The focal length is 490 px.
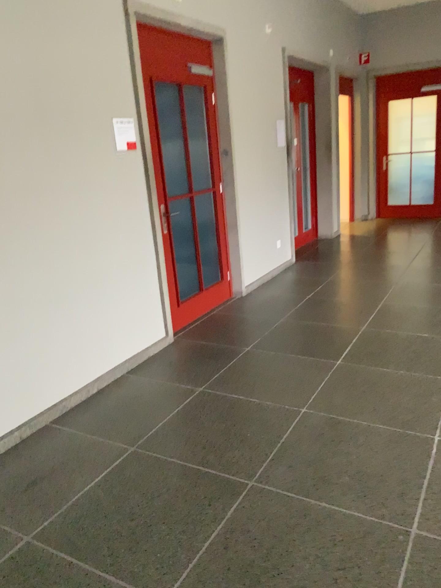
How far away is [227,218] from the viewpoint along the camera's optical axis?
4727 mm

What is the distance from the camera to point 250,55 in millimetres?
4805

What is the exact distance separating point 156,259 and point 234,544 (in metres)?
2.30

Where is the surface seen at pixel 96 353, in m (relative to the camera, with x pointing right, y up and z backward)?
(-0.81, -0.44, -3.23)

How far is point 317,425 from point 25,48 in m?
2.53

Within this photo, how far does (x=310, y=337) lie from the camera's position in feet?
12.2

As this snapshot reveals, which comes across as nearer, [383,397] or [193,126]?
[383,397]

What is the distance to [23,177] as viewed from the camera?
8.66 feet

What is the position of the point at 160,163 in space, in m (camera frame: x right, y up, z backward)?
(-0.45, 0.95, -3.74)

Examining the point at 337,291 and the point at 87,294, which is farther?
the point at 337,291

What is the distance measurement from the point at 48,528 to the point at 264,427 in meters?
1.15

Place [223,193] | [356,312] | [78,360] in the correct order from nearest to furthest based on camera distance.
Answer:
1. [78,360]
2. [356,312]
3. [223,193]

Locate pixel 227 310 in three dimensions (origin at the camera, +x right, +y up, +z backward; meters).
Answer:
(0.07, -0.21, -4.53)

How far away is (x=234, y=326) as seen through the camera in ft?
13.4

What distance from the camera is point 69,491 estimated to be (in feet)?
7.31

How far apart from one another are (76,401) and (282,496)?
1494 mm

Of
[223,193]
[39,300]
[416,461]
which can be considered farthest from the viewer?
[223,193]

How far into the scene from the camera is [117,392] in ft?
10.3

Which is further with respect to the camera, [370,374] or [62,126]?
[370,374]

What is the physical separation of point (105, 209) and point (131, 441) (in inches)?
59.3

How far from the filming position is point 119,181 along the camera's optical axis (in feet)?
11.0

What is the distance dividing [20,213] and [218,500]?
5.84 ft

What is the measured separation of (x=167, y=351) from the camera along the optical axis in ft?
12.1
